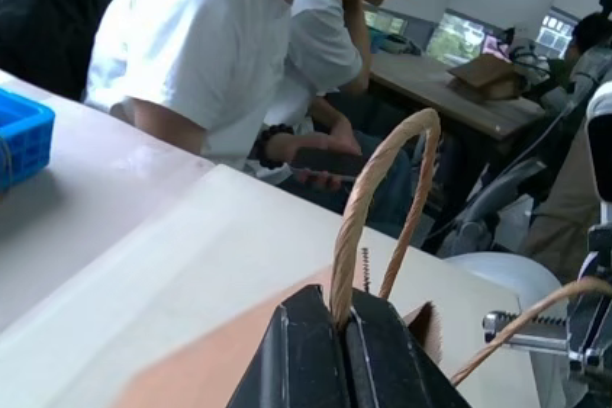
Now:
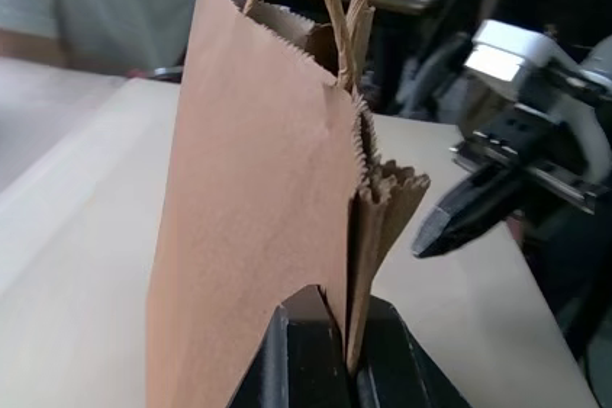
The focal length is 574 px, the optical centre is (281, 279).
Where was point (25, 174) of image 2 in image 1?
[99, 259]
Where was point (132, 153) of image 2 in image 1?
[203, 255]
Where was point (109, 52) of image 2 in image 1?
[203, 124]
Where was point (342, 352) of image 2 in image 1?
on the gripper
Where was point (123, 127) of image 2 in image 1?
[201, 220]
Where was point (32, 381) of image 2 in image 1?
out of view
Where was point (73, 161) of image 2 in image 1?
[146, 253]
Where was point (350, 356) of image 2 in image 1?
on the gripper
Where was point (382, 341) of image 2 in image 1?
on the gripper
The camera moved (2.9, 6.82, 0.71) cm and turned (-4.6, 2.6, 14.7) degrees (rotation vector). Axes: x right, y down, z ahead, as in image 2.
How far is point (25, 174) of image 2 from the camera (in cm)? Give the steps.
Same point in image 1: (99, 259)
Lens distortion: small
Without the rotation = (99, 259) rotated by (4.6, -2.6, -14.7) degrees = (65, 264)
Parallax in y = 264 − 174 = 90 px
Pixels from centre = 264 − 279 = -15 px
Depth = (focal length × move down − pixels from centre × move ahead) / parallax = (574 × 6.82 − (-15) × 0.71) / 90 = (3914.68 − (-10.65)) / 90 = 3925.33 / 90 = 43.6 cm
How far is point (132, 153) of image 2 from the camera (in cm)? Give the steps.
Same point in image 1: (203, 255)
Lens distortion: small
Without the rotation = (203, 255) rotated by (4.6, -2.6, -14.7) degrees = (167, 233)
Parallax in y = 233 − 153 = 80 px
Pixels from centre = 233 − 279 = -46 px
Depth = (focal length × move down − pixels from centre × move ahead) / parallax = (574 × 6.82 − (-46) × 0.71) / 80 = (3914.68 − (-32.66)) / 80 = 3947.34 / 80 = 49.3 cm
